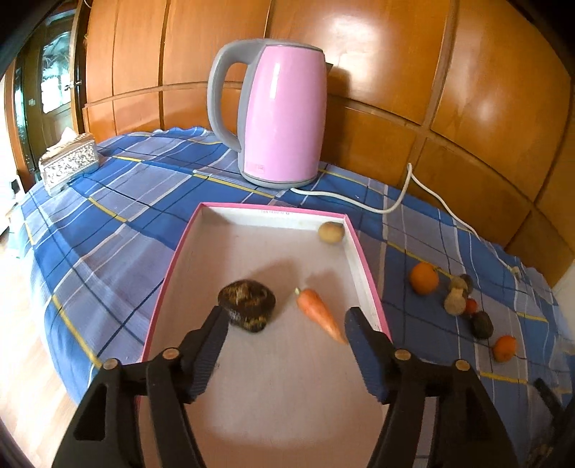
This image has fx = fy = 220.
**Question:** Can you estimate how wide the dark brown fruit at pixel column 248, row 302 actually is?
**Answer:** roughly 0.048 m

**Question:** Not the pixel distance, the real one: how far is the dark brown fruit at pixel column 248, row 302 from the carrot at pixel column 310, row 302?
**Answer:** roughly 0.054 m

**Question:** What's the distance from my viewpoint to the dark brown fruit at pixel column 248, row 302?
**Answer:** roughly 0.171 m

